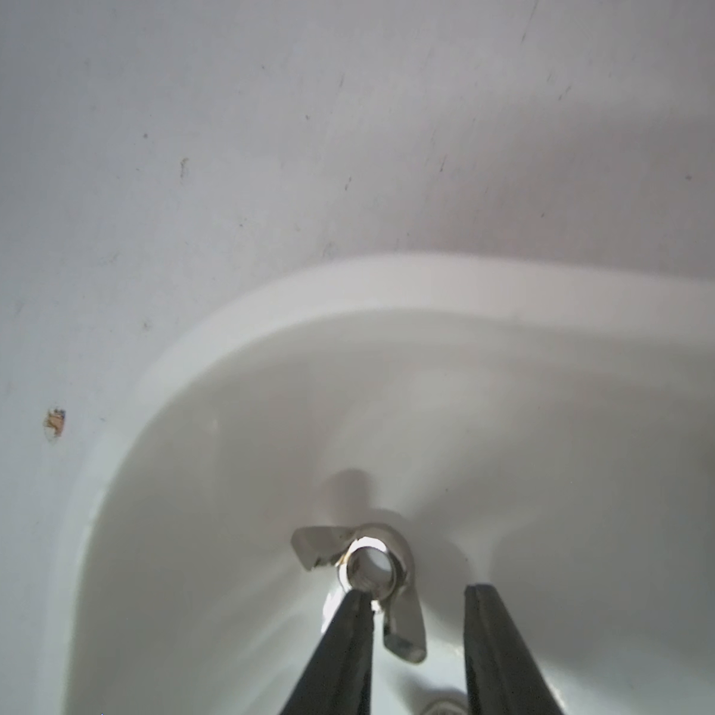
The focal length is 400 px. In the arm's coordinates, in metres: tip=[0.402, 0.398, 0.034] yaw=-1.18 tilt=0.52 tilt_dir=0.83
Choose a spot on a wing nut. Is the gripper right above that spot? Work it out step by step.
Wing nut: at (370, 566)
Going straight down, the gripper lands at: (399, 583)
Error right in the picture ≈ -0.007 m
Error up in the picture ≈ 0.003 m
Picture right, in the arm's axes = (cos(yaw), sin(yaw)) = (cos(-1.18), sin(-1.18)) = (0.381, -0.925)
Picture up, in the arm's axes = (-sin(yaw), cos(yaw)) = (0.925, 0.381)
Move = error right × picture right + error up × picture up = -0.007 × (0.381, -0.925) + 0.003 × (0.925, 0.381) = (0.000, 0.008) m
Target = tip + move = (0.402, 0.398) + (0.000, 0.008) = (0.402, 0.406) m
Distance to move = √(0.000² + 0.008²) = 0.008 m
Lined up (within 0.02 m)? 0.008 < 0.02, so yes
